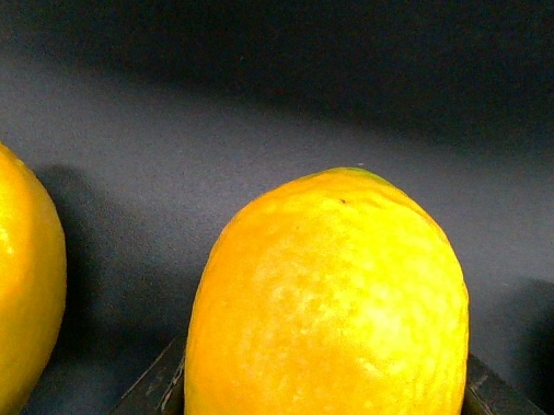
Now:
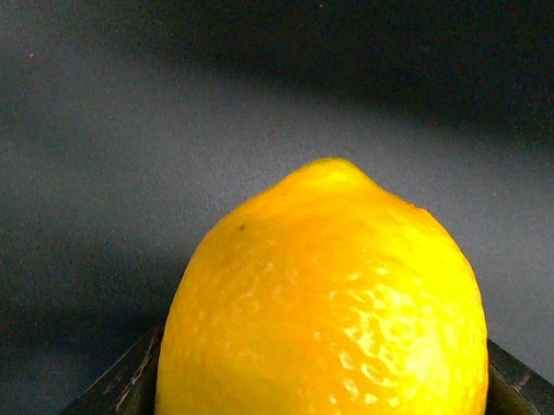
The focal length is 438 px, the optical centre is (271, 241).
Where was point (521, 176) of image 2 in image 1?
[206, 138]
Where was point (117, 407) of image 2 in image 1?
on the gripper
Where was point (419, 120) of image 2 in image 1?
[102, 87]
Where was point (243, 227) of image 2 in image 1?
moved
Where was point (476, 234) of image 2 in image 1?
[161, 196]
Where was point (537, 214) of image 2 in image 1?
[222, 174]
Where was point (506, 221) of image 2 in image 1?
[191, 182]
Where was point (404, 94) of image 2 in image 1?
[86, 62]
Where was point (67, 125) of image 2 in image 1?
out of view
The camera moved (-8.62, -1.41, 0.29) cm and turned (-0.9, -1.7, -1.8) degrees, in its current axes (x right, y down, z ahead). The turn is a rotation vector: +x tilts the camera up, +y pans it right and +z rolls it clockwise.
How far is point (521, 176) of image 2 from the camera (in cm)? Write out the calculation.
Match in image 1: (206, 138)
Lens distortion: small
With the camera's turn undone = (206, 138) rotated by (0.9, 1.7, 1.8) degrees = (222, 129)
Disparity in x = 222 - 521 = -299 px
Pixels from centre = 222 - 271 = -49 px
Depth = (focal length × move right - pixels from centre × move ahead) / disparity = (438 × (-8.62) - (-49) × 0.29) / (-299) = (-3775.56 - (-14.21)) / (-299) = -3761.35 / (-299) = 12.6 cm
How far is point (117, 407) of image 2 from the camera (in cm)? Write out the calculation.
Match in image 1: it moves with the camera, so can't triangulate
Estimated depth ≈ 7.0 cm
